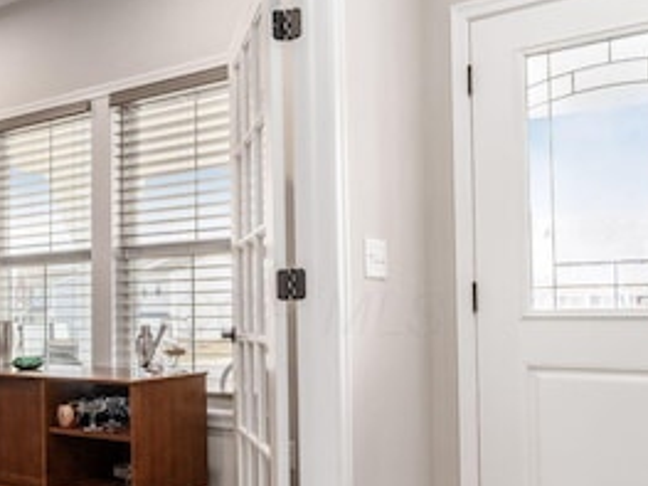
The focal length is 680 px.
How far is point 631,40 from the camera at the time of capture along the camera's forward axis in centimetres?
226

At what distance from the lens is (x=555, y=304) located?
229 cm

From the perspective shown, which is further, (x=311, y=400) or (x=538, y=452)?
(x=538, y=452)

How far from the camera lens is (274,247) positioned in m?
1.93

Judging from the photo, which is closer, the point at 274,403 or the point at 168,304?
the point at 274,403

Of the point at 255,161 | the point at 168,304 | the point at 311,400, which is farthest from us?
the point at 168,304

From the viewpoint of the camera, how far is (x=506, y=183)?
238 cm

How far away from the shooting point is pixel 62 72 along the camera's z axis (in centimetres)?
364

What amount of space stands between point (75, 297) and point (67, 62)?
1241 mm

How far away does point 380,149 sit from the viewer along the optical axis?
218 cm

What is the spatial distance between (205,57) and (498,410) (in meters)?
2.02

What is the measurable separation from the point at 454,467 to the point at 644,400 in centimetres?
66

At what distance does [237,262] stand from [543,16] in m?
1.33

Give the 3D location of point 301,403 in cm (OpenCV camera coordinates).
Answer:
(-7, 45, 184)

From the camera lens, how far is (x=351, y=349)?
189 centimetres

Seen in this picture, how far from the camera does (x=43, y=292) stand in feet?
12.1

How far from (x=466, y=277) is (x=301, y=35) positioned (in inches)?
39.6

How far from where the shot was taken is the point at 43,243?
3.70m

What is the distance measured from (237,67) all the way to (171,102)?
88cm

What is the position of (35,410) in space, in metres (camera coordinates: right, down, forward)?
(-1.26, 0.73, 2.81)

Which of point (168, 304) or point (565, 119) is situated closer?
point (565, 119)

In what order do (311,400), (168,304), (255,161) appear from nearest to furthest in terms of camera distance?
1. (311,400)
2. (255,161)
3. (168,304)

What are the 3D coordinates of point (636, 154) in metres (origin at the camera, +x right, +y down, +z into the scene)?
(0.97, -0.26, 2.21)
